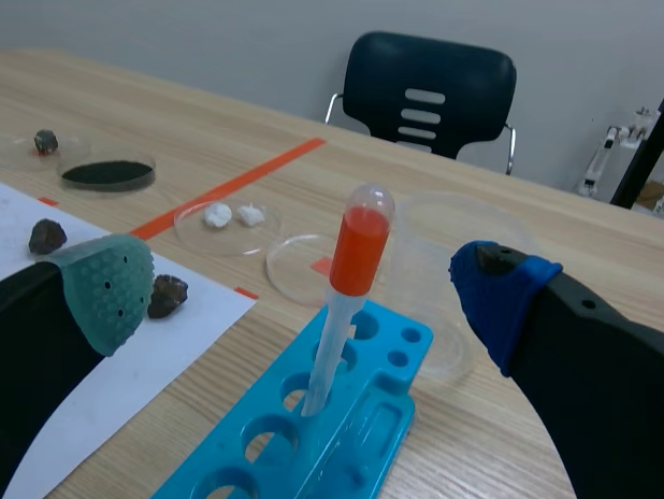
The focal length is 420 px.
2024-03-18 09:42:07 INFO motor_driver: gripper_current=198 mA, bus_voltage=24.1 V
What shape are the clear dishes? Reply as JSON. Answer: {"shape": "round"}
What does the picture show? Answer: Two gripper fingers reach over a wooden table with a pipette in a blue rack, clear round dishes, dark rocks and a white sheet, with a dark chair behind.
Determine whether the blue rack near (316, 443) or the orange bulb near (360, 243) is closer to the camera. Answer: The orange bulb is closer to the camera.
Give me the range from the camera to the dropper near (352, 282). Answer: Around 11cm.
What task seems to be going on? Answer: Handling a pipette in a rack
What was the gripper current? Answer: The gripper current was 198 mA.
